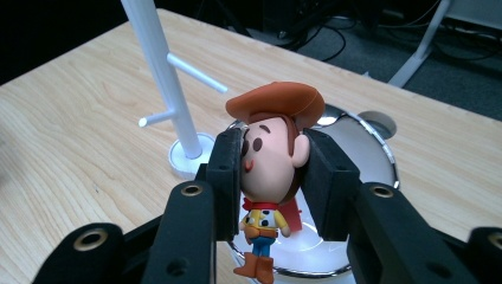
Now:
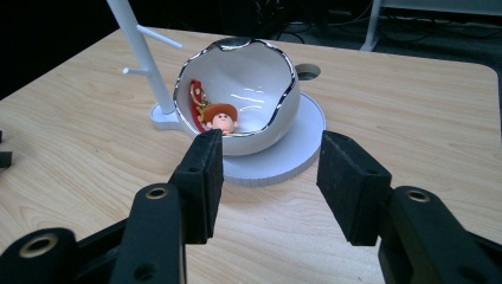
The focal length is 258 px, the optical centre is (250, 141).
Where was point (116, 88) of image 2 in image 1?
[133, 97]
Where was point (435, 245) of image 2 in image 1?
on the gripper
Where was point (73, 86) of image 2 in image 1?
[85, 84]
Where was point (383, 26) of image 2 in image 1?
[438, 37]
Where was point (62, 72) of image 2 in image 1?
[75, 60]
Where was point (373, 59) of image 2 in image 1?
[471, 125]
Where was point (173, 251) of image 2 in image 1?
on the gripper
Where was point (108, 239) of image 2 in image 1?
on the gripper
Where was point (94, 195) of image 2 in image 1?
hidden
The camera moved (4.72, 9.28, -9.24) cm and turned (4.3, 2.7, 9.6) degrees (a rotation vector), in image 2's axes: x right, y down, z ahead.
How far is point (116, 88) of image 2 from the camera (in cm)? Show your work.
Match in image 1: (133, 97)
Lens distortion: small
Corrected for the turn = (133, 97) rotated by (-4.3, -2.7, -9.6) degrees = (115, 137)
Parallax in y = 137 - 88 = 49 px
Pixels from centre = 137 - 141 = -4 px
Depth = (focal length × move down - pixels from centre × move ahead) / parallax = (258 × 9.28 - (-4) × (-9.24)) / 49 = (2394.24 - 36.96) / 49 = 2357.28 / 49 = 48.1 cm
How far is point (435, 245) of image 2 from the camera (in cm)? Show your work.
Match in image 1: it moves with the camera, so can't triangulate
Depth by eye ≈ 5.1 cm
